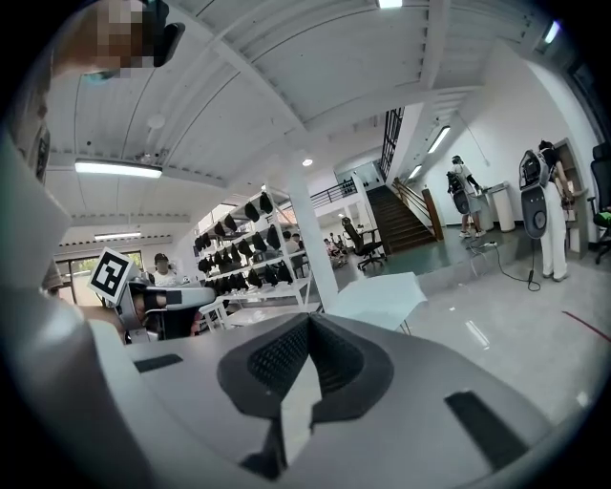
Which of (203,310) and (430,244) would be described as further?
(430,244)

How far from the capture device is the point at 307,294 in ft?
5.992

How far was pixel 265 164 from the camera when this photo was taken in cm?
236.5

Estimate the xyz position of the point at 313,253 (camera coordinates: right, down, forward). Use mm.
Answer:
(71, 144, 2027)

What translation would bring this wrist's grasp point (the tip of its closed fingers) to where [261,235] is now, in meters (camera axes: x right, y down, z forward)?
(-0.583, -0.152, 1.645)

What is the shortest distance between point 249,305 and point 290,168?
9.740ft

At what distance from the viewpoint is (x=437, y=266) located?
5.254 ft

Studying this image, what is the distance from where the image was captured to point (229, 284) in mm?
1974

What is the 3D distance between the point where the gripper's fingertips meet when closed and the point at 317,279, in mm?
1961

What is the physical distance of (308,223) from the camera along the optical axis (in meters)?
2.038

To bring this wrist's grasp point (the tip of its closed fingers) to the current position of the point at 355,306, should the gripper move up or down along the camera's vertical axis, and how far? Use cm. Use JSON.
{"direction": "down", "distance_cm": 30.1}

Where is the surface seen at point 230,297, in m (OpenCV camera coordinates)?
(-1.279, 0.889, 2.135)

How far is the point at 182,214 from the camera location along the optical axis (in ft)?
10.752

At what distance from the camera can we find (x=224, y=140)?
68.89 inches

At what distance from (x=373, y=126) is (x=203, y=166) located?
327.04 inches

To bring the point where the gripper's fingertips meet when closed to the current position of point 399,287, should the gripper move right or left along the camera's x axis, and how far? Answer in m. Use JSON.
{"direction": "right", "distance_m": 0.557}

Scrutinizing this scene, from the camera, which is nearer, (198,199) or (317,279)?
(317,279)

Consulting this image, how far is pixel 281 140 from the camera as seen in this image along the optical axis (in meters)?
2.092

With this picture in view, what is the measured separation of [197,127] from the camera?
4.306 ft

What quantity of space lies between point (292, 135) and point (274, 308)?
3036 mm

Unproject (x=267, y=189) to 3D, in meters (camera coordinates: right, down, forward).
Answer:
(-0.492, -0.650, 1.659)

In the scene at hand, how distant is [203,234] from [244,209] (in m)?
1.215

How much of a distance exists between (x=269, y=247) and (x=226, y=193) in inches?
72.86

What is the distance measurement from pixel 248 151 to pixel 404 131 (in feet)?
11.046

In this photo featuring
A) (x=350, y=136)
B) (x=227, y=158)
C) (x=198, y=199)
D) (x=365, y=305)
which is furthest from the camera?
(x=350, y=136)

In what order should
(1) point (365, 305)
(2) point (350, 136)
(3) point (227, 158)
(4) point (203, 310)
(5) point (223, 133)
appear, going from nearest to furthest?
(1) point (365, 305) → (4) point (203, 310) → (5) point (223, 133) → (3) point (227, 158) → (2) point (350, 136)

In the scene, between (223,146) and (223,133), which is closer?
(223,133)
